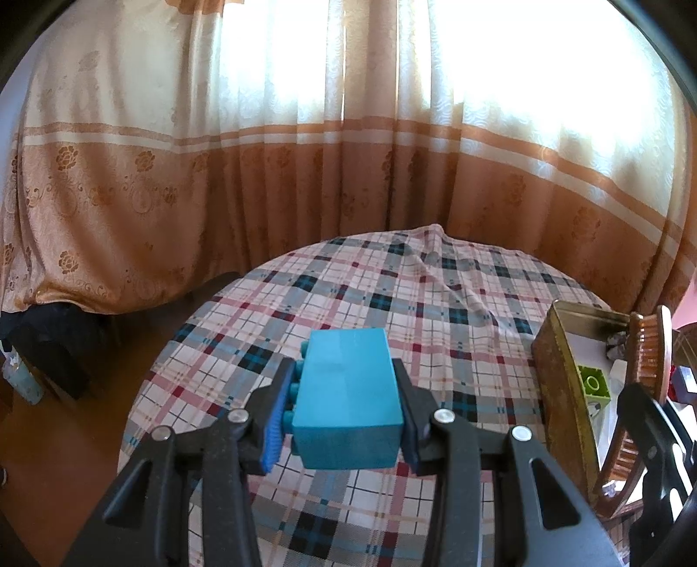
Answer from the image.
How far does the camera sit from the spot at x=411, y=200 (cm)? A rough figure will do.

Depth: 62 cm.

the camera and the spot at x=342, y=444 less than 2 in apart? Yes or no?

No.

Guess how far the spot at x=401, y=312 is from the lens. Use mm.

Estimated at 256 mm.

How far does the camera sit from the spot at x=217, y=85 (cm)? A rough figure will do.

About 76 cm from the camera.

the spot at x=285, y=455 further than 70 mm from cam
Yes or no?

Yes.

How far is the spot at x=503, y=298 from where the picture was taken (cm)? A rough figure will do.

About 27 cm.

